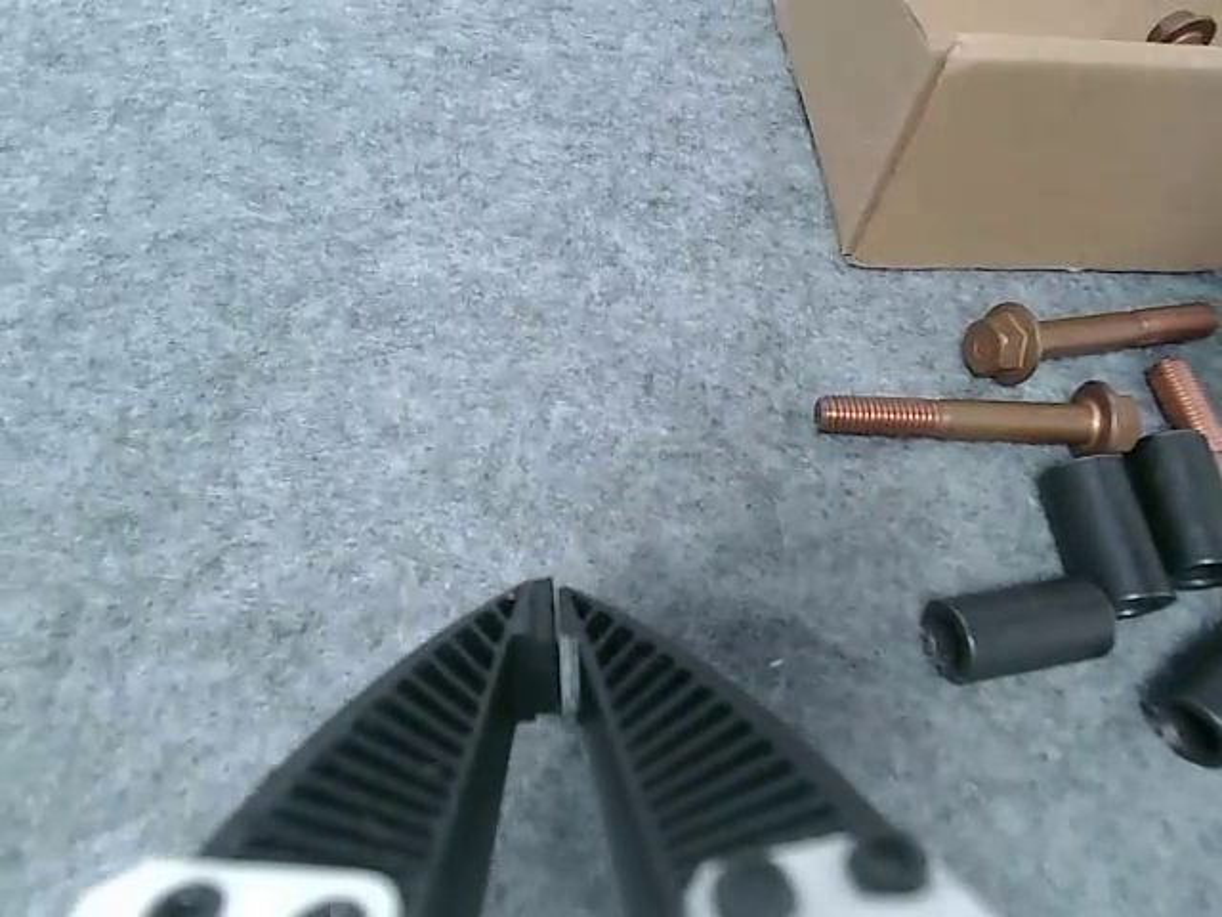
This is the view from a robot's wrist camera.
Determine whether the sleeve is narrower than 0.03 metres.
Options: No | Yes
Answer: Yes
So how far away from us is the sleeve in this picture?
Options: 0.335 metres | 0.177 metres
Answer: 0.177 metres
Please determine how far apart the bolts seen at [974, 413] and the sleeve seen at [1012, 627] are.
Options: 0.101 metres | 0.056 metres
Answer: 0.056 metres
